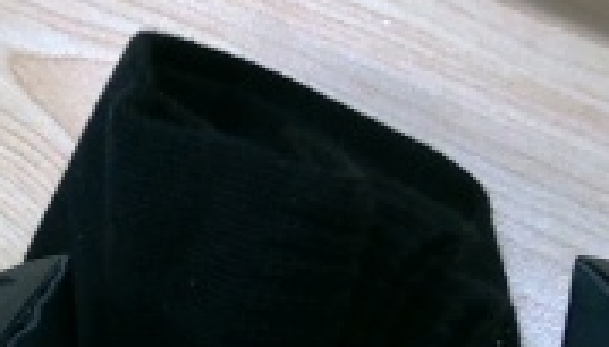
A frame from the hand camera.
Input: Distance between point [535, 239] and point [529, 62] please
Give it in centimetres. No need to be exact. Digits only.
Output: 4
Input: Which sits further from the lens, point [464, 335] or point [583, 164]?
Output: point [583, 164]
Input: Taking depth into account, what's the distance between point [583, 164] and point [464, 335] in centimetres? No need to be exact. Digits only.
Output: 6
Input: Please tell me the depth of point [147, 338] as seen from the camera. Give it in centimetres. No need to be exact. Digits only.
Output: 8
